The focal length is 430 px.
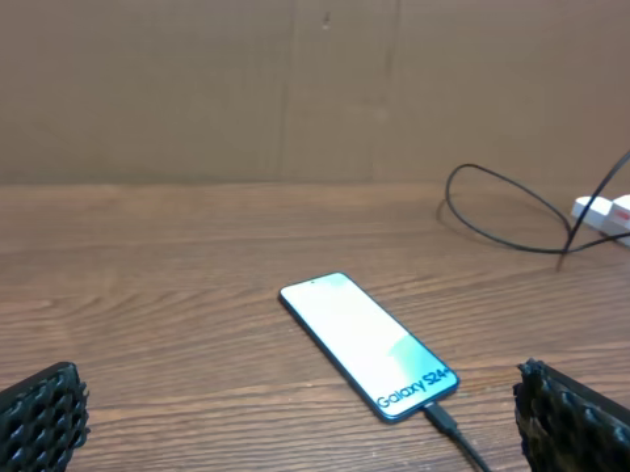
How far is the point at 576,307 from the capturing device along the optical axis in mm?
444

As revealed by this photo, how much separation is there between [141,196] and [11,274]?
0.651 feet

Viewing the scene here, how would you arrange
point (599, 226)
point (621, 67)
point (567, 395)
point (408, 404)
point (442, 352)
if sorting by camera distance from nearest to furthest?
point (567, 395), point (408, 404), point (442, 352), point (599, 226), point (621, 67)

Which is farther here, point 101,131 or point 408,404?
point 101,131

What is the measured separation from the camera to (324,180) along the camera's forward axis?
666mm

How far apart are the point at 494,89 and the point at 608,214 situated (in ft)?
0.791

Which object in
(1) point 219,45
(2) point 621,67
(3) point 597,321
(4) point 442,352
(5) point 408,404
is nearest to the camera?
(5) point 408,404

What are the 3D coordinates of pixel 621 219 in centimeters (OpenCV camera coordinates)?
(39.5, -2.1, 57.2)

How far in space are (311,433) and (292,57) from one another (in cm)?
46.4

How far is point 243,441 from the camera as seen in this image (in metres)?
0.266

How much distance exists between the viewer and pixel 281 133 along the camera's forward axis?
0.611 m

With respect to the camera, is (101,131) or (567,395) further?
(101,131)

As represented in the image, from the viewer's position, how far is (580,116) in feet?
2.419

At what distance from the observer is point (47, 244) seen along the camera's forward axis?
424mm

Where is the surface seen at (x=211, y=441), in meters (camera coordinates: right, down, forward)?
(-0.065, 0.129, 0.263)

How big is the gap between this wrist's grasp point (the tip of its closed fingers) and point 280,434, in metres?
0.203

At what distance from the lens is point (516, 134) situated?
72.2cm

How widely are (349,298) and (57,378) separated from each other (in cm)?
32.3

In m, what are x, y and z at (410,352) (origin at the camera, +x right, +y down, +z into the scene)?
(0.075, 0.092, 0.344)

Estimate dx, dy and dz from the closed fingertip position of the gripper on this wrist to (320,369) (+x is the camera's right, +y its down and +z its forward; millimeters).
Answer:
(11, 68, 233)

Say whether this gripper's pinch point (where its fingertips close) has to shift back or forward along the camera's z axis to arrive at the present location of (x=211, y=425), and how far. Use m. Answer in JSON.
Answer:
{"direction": "forward", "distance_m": 0.177}

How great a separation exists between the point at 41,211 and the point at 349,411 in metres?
0.419

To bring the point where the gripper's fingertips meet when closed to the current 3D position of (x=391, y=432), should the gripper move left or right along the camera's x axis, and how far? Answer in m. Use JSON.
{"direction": "right", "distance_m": 0.057}

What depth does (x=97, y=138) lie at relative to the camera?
55.0 centimetres

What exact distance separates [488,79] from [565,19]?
0.132 metres

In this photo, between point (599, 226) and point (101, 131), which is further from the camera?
point (599, 226)

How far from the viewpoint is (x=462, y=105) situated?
2.189 ft
